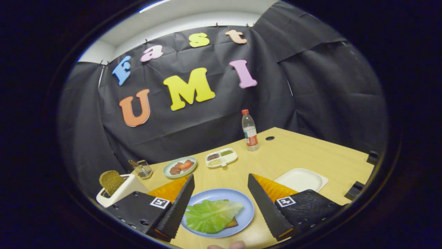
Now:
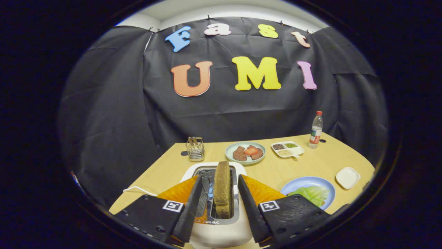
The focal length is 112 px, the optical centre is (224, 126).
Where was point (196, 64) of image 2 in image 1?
[136, 94]
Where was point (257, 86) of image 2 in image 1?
[190, 101]
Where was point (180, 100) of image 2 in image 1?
[131, 130]
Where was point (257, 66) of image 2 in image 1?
[186, 82]
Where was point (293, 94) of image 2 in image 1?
[230, 98]
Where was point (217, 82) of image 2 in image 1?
[156, 107]
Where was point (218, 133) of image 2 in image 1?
[167, 153]
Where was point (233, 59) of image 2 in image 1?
[164, 81]
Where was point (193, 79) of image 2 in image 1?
[136, 109]
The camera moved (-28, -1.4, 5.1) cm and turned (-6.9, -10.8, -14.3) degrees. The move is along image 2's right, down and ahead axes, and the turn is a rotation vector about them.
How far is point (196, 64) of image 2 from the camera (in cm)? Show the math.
In image 1: (136, 94)
Lens distortion: too large to triangulate
Estimated depth ≈ 67.9 cm
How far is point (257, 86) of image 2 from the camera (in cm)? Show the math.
In image 1: (190, 101)
Lens distortion: too large to triangulate
Estimated depth ≈ 73.2 cm
